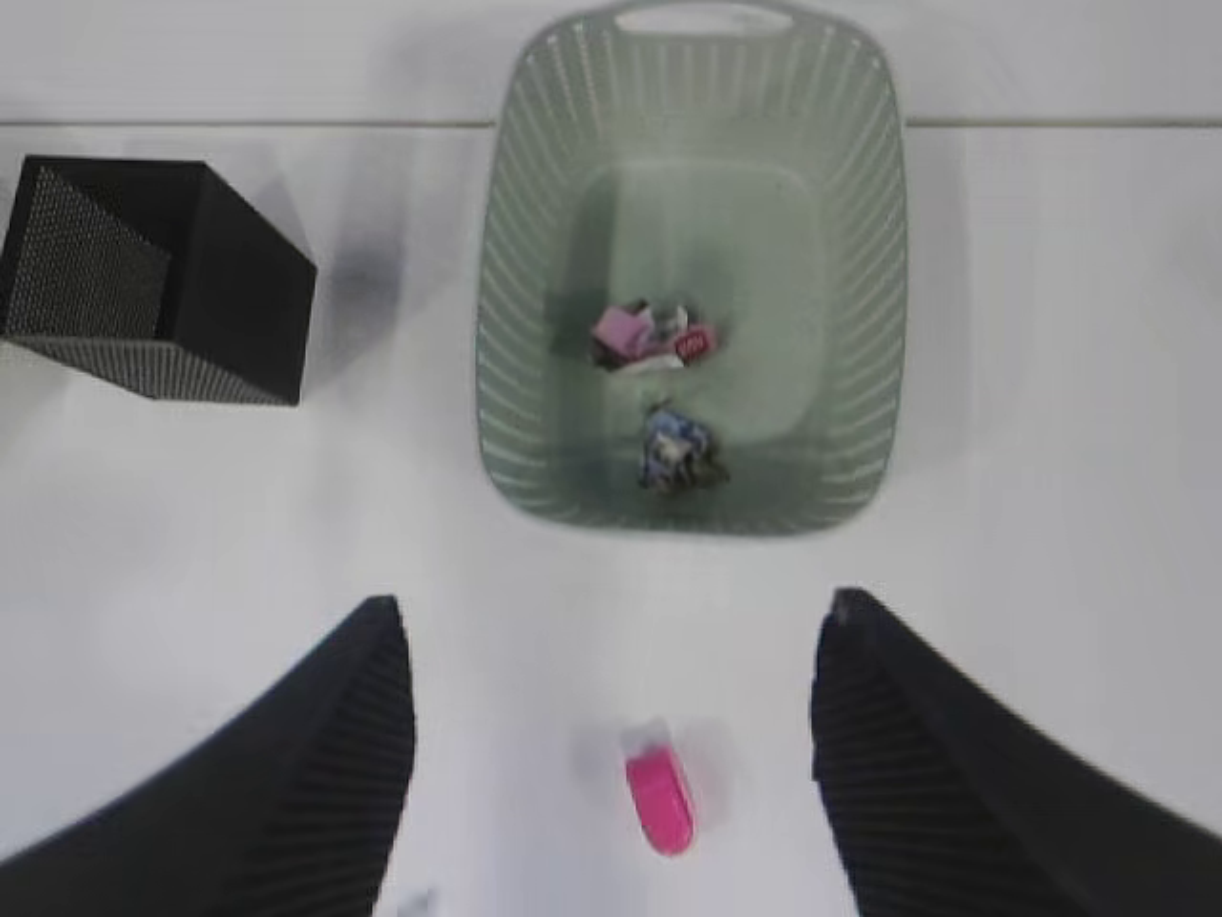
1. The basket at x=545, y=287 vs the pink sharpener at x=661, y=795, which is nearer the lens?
the pink sharpener
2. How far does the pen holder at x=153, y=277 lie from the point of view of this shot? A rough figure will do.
17in
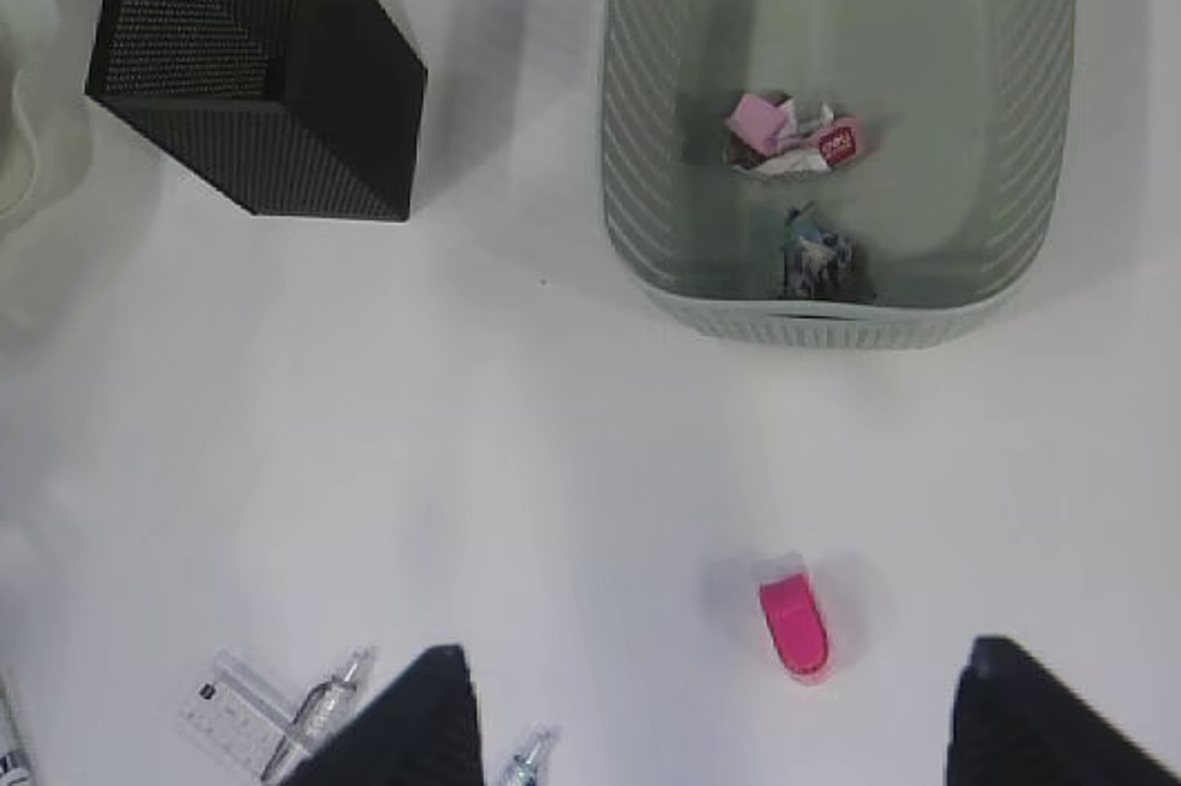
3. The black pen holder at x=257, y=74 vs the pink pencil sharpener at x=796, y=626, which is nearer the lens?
the pink pencil sharpener
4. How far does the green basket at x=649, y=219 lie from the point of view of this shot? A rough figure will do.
17in
